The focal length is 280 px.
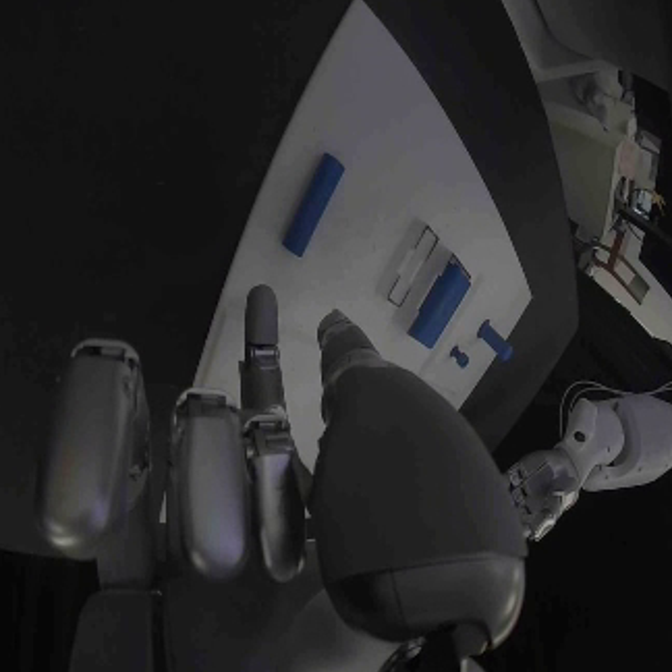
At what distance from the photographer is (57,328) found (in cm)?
11.9

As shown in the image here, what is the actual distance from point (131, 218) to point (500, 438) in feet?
2.63

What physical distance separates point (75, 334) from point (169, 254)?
7.7 centimetres

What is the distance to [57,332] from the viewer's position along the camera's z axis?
4.73 inches

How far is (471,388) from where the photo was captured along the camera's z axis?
0.40 meters

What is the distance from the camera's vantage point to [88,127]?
0.302 feet

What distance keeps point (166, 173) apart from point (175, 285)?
0.178ft

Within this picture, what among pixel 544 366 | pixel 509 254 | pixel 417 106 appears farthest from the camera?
pixel 544 366

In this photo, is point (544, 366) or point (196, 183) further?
point (544, 366)

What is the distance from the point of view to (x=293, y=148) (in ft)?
0.49

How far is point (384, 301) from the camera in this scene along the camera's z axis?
23.5 centimetres

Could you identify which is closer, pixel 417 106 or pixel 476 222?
pixel 417 106

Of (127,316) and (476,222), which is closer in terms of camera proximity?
(127,316)

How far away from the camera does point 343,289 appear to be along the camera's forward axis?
0.688 ft

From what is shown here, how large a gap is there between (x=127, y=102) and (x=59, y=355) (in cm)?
13.4

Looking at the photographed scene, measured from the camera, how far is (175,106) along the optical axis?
4.40 inches

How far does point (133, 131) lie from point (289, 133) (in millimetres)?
83

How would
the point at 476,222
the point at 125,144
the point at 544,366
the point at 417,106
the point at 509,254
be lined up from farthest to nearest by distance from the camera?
the point at 544,366
the point at 509,254
the point at 476,222
the point at 417,106
the point at 125,144

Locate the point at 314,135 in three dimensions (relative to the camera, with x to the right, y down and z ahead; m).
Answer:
(-0.011, -0.095, 0.151)

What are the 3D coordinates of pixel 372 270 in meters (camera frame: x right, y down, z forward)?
(0.028, -0.041, 0.215)

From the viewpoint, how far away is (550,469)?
0.970 ft

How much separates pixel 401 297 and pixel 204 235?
0.15 meters

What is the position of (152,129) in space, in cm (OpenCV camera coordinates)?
(-9.0, -8.9, 11.1)
